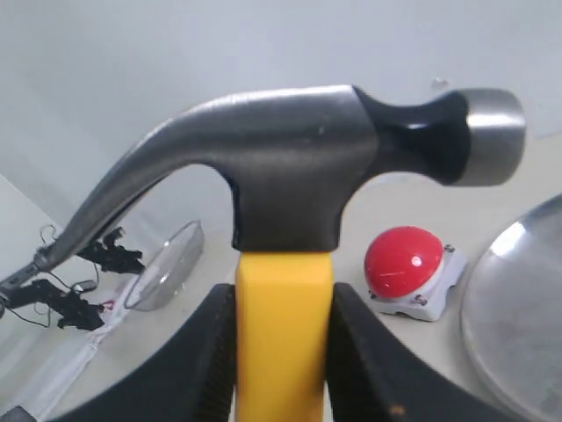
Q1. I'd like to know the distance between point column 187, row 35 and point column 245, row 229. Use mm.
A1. 692 mm

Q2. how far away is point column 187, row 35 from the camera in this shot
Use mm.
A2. 716 mm

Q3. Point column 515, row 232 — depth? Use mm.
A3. 443 mm

